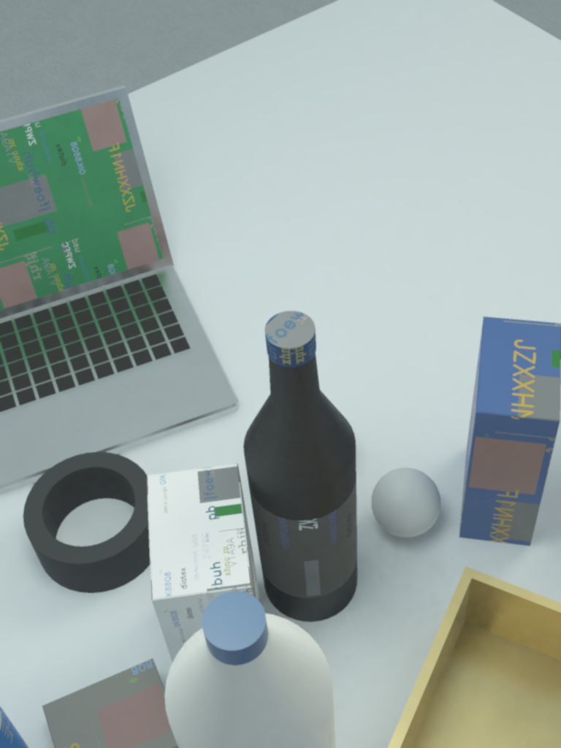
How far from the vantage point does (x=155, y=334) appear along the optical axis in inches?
39.64

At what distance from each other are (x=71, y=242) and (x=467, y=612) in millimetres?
524

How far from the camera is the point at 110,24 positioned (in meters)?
2.55

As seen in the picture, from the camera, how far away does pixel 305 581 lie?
76.6 cm

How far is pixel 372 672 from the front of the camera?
78.6cm

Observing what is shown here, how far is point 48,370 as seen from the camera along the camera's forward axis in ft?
3.23

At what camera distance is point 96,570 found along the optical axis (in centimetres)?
81.8

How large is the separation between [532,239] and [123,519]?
51.4 centimetres

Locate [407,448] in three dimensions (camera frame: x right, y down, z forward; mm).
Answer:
(112, 66, 917)

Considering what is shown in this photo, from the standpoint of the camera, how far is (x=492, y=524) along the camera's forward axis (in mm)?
832

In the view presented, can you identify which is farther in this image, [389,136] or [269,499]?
[389,136]

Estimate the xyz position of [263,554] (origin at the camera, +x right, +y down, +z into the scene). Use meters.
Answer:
(-0.013, 0.134, 0.771)

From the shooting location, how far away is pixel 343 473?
2.235 feet

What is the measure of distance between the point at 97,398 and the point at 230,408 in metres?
0.12

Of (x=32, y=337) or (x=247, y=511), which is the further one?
(x=32, y=337)

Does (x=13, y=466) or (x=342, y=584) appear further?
(x=13, y=466)

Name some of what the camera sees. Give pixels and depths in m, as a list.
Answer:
- ball (405,502): 0.820 m
- box (511,429): 0.733 m

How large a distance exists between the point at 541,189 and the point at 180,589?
0.68 m
